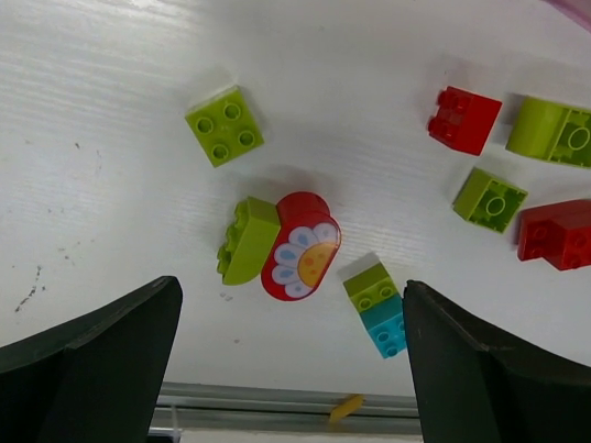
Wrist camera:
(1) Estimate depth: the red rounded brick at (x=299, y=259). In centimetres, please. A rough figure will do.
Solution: 26 cm.
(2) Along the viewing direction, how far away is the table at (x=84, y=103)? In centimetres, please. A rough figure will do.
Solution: 23 cm.
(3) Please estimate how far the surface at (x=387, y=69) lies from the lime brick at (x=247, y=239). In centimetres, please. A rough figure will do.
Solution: 13 cm.
